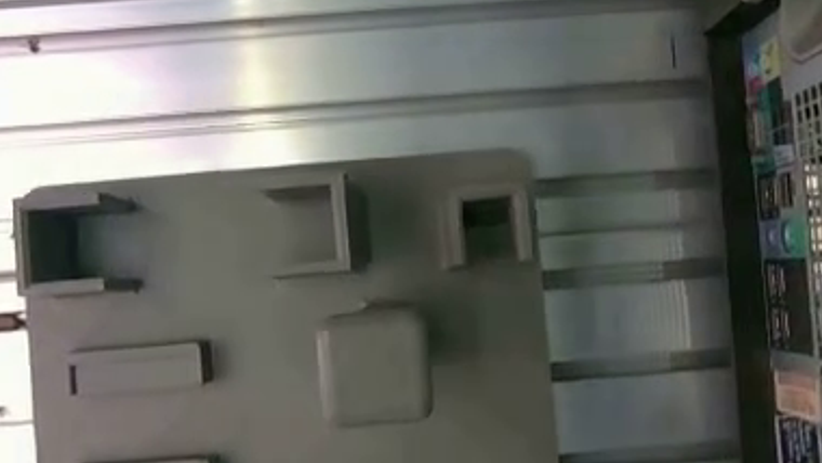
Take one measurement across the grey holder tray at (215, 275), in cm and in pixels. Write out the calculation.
Real size ≈ 21.6 cm
Edge pixels: (37, 440), (552, 394)
Size in pixels = √((552 - 37)² + (440 - 394)²) = 517 px
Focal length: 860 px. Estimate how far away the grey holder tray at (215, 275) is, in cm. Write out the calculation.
Depth = focal length × real size / size in pixels = 860 × 21.6 / 517 = 35.9 cm
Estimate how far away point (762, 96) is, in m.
0.341
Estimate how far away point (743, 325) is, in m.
0.354
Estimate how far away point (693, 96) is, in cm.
37.6
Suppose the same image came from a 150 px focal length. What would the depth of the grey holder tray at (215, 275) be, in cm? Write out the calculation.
Depth = focal length × real size / size in pixels = 150 × 21.6 / 517 = 6.3 cm
